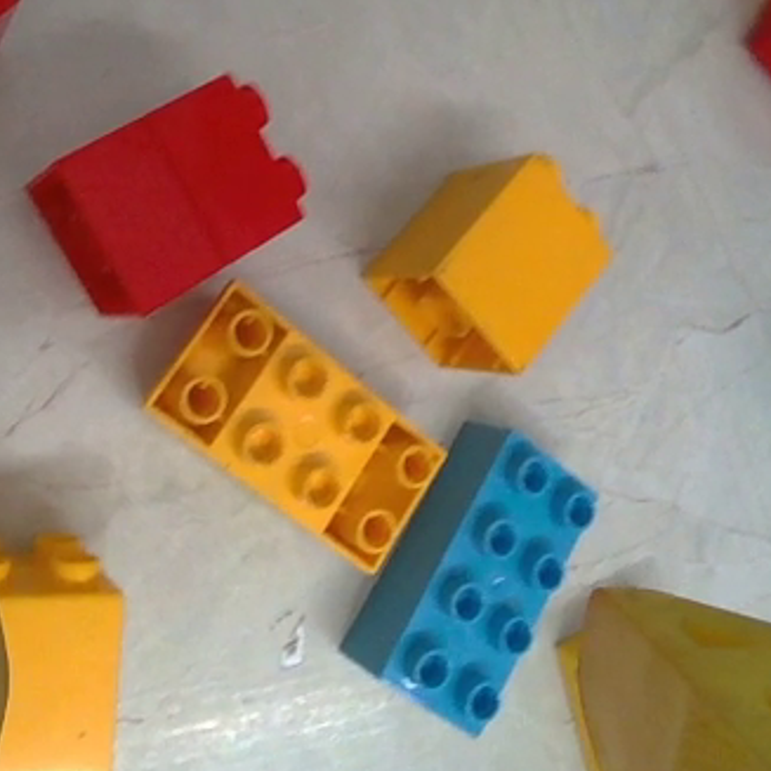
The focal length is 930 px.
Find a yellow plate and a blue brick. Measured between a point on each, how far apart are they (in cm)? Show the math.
Yellow plate: pixel (298, 423), depth ~ 19.1 cm
Blue brick: pixel (468, 574), depth ~ 20.7 cm
Offset in the image plane ~ 5.3 cm
Depth offset = 20.7 - 19.1 = 1.6 cm
Total distance = sqrt(offset in the image plane**2 + depth offset**2) = sqrt(5.3**2 + 1.6**2) = 5.5 cm
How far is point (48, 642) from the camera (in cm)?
15.7
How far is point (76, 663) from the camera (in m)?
0.159
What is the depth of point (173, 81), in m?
0.202
